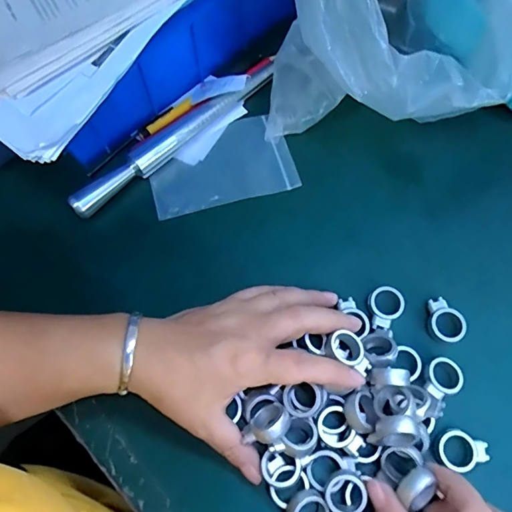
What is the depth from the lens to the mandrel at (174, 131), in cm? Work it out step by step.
Edges: (76, 212), (273, 60)
Actual size parallel to the image plane ≈ 21.7 cm
Apparent size = √((273 − 76)² + (212 − 60)²) = 249 px
Focal length ≈ 440 px
Distance from the camera = focal length × actual size ÷ apparent size = 440 × 21.7 ÷ 249 = 38.3 cm
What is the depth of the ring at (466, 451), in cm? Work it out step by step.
Edges: (439, 437), (488, 461)
Actual size parallel to the image plane ≈ 3.7 cm
Apparent size = √((488 − 439)² + (461 − 437)²) = 55 px
Distance from the camera = focal length × actual size ÷ apparent size = 440 × 3.7 ÷ 55 = 29.6 cm
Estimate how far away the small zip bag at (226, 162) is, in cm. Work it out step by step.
Edges: (149, 182), (288, 149)
Actual size parallel to the image plane ≈ 12.5 cm
Apparent size = √((288 − 149)² + (182 − 149)²) = 143 px
Distance from the camera = focal length × actual size ÷ apparent size = 440 × 12.5 ÷ 143 = 38.5 cm
